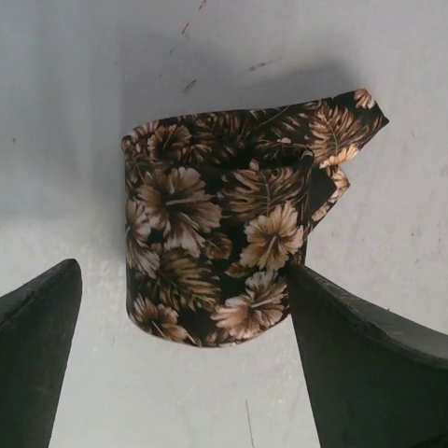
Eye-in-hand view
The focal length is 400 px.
Which way, and how far, should the hand shift sideways to be centered on the fabric at (235, 179)? I need it in mm.
17 millimetres right
In the direction the gripper is pointing, how far off is the fabric at (235, 179)? I need it in mm.
5 millimetres
